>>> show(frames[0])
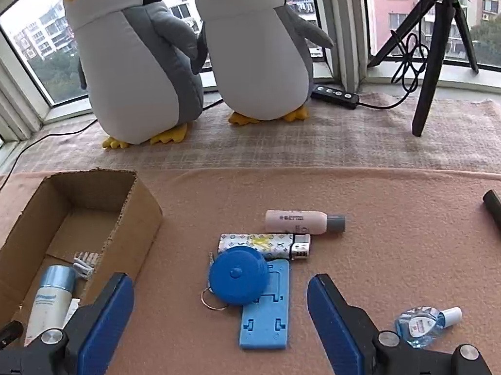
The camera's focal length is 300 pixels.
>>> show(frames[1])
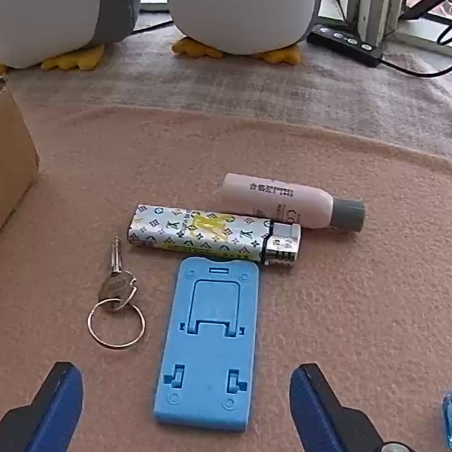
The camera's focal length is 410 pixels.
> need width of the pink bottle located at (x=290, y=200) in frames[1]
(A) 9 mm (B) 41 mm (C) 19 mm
C
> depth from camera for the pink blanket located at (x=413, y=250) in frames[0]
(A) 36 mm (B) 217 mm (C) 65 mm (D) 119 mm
B
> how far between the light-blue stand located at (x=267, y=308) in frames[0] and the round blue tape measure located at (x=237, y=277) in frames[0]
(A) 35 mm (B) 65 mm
A
